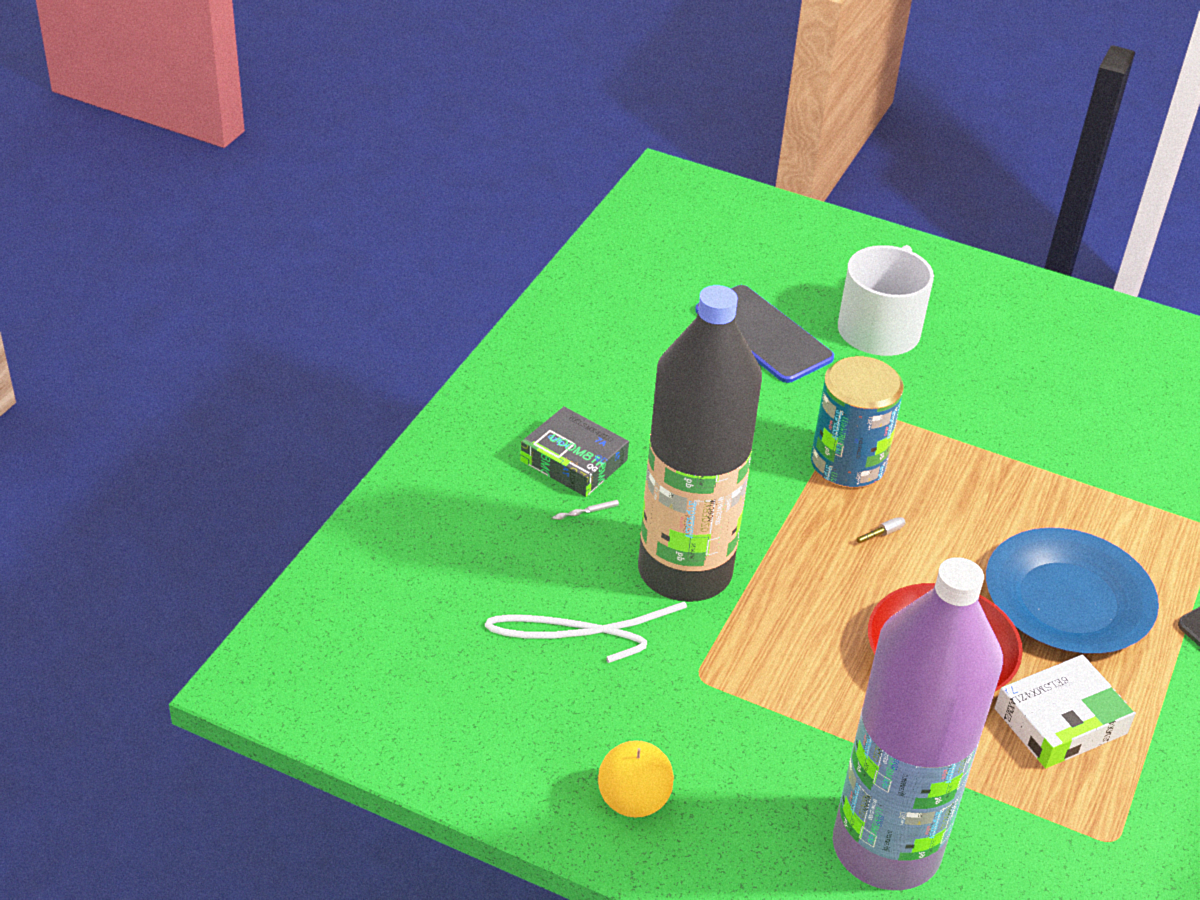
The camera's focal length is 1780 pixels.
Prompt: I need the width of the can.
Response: Roughly 7 centimeters.

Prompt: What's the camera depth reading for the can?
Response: Roughly 166 centimeters.

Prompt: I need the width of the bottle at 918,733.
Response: Roughly 9 centimeters.

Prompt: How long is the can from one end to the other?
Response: Roughly 13 centimeters.

